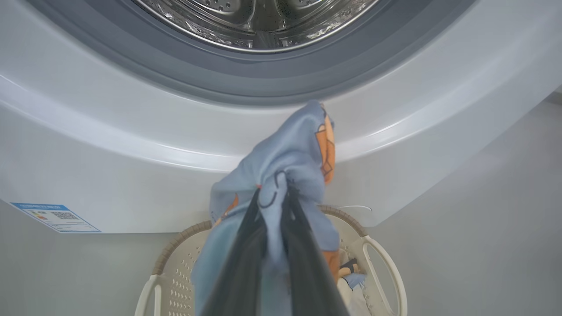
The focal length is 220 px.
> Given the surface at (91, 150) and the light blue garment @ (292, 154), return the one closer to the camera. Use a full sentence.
Between the surface at (91, 150) and the light blue garment @ (292, 154), the one closer to the camera is the light blue garment @ (292, 154).
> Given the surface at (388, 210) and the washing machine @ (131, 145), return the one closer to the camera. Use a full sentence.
Between the surface at (388, 210) and the washing machine @ (131, 145), the one closer to the camera is the washing machine @ (131, 145).
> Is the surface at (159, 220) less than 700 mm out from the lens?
yes
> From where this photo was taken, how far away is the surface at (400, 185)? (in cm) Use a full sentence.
The distance between the lens and the surface at (400, 185) is 31.8 cm.
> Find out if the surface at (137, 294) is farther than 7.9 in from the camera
yes
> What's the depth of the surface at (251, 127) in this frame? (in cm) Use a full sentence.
In camera coordinates, the surface at (251, 127) has a depth of 21.7 cm.
